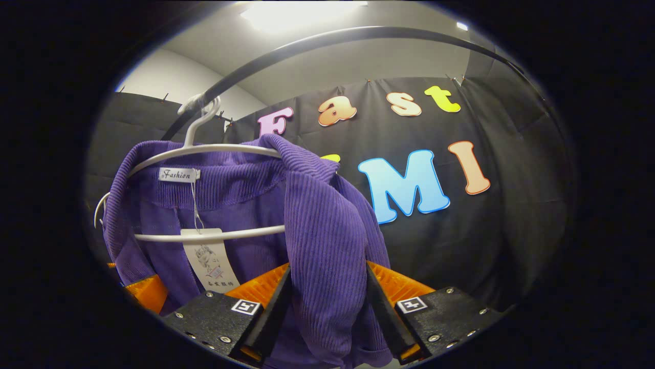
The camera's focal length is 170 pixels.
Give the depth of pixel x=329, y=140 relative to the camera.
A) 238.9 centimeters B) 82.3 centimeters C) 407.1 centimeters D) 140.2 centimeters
B) 82.3 centimeters
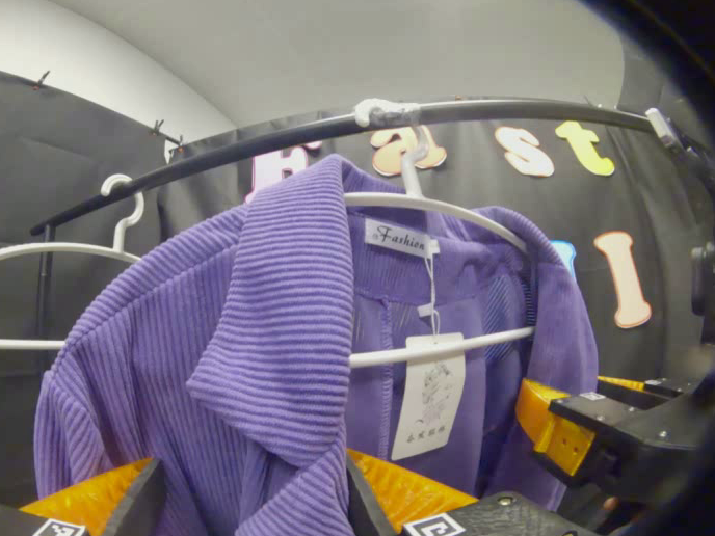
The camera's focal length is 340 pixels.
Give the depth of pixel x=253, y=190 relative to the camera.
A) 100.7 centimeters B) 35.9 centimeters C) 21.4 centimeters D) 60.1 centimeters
A) 100.7 centimeters
